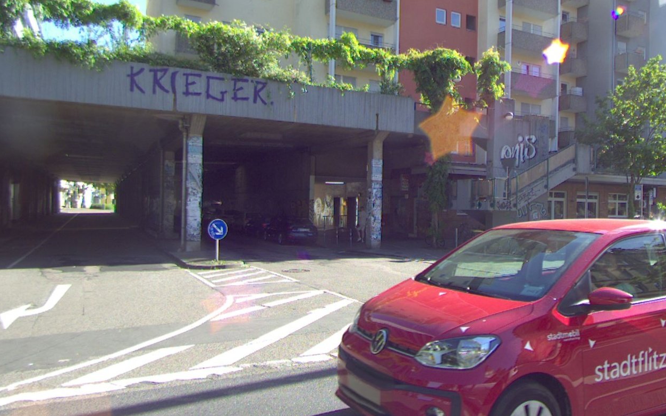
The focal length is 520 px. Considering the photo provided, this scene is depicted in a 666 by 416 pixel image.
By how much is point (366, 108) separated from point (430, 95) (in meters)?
3.68

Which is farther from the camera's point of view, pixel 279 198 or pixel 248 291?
pixel 279 198

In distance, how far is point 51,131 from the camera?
89.5 feet

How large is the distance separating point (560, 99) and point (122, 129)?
32185 millimetres

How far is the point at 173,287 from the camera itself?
435 inches

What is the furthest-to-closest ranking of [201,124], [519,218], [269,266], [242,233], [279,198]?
1. [279,198]
2. [242,233]
3. [519,218]
4. [201,124]
5. [269,266]

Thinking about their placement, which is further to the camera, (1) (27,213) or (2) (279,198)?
(1) (27,213)

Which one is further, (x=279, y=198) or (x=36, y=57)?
(x=279, y=198)

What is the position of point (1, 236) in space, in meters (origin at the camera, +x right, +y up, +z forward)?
(-15.22, -1.27, 25.21)

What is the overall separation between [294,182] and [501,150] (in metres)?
12.8

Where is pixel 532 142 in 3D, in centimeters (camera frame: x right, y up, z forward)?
(967, 305, 2471)

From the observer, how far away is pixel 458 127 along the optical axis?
23320mm

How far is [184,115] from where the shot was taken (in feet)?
65.2

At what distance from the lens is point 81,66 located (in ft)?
56.6

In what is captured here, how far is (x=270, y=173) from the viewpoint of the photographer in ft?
117

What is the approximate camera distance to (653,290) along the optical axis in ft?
10.6

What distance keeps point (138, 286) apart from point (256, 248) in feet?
33.9

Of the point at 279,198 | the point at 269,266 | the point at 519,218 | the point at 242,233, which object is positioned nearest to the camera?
the point at 269,266

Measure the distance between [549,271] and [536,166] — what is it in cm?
1954

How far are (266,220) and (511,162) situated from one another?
1398 centimetres

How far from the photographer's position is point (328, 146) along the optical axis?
27.0 metres

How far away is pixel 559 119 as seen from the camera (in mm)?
41295

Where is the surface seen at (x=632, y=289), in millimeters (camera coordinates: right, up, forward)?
(1986, -516, 3344)
